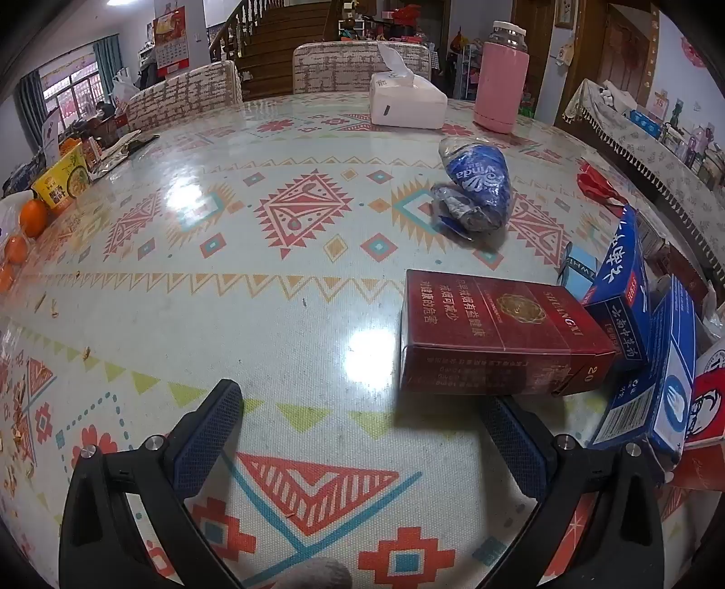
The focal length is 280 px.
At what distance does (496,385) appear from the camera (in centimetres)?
8.8

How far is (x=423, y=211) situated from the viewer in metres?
0.190

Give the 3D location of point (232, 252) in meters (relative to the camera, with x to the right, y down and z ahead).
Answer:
(-0.084, -0.032, 0.166)

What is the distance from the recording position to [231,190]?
214 mm

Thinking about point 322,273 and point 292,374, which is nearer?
point 292,374

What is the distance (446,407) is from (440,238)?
4.27 inches

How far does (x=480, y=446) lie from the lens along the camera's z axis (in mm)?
98

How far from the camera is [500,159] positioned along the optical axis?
0.169 metres

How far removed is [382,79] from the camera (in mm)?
275

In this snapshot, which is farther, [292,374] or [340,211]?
[340,211]

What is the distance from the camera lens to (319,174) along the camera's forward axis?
0.223 m

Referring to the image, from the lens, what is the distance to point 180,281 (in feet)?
0.499

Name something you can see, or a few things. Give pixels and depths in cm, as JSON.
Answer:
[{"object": "blue wrapper", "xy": [476, 186], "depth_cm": 16.0}, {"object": "red carton", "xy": [499, 340], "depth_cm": 8.4}]

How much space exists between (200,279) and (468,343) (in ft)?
0.502

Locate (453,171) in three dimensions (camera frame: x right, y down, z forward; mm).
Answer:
(66, -92, 176)

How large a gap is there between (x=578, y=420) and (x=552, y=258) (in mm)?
116

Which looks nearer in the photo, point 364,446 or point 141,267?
point 364,446

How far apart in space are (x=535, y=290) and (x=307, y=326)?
0.112 metres
